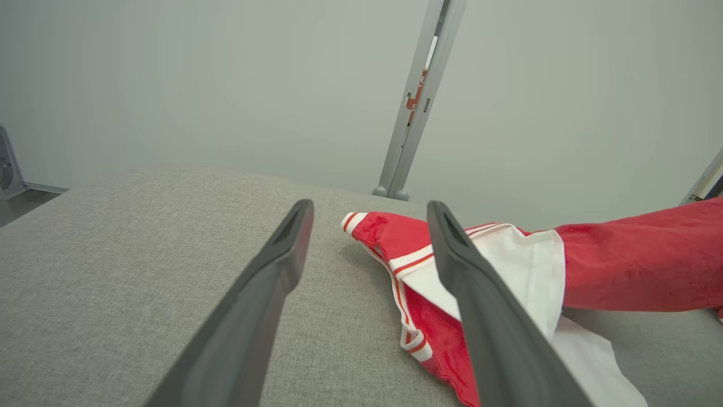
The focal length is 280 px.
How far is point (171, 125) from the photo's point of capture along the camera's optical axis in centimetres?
67.4

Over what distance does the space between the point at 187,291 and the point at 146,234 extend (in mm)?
93

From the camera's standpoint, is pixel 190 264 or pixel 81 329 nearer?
pixel 81 329

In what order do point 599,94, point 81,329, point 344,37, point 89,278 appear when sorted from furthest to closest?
1. point 599,94
2. point 344,37
3. point 89,278
4. point 81,329

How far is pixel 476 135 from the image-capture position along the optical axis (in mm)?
726

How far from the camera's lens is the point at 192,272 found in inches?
9.34

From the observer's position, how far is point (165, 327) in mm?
192

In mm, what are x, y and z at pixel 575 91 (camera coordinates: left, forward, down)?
(-540, 684, -259)

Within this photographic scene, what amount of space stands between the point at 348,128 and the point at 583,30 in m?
0.597

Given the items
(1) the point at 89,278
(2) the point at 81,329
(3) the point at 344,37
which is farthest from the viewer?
(3) the point at 344,37

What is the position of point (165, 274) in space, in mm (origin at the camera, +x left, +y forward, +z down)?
(170, 229, 70)

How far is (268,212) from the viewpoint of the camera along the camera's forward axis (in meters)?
0.335

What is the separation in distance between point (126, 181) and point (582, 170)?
3.441 feet

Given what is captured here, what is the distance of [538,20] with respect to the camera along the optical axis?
0.605m

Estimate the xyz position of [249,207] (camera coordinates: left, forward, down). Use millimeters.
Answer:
(140, 337, 18)

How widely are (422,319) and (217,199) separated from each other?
27.6 centimetres

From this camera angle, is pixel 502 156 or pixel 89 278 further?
pixel 502 156

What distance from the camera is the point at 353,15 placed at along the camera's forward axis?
1.921ft

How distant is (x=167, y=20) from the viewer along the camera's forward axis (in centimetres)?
56.9

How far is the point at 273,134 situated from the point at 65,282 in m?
0.543

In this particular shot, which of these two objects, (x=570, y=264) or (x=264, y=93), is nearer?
(x=570, y=264)

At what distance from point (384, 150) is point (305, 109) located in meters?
0.226

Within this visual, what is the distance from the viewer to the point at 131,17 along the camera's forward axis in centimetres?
56.2
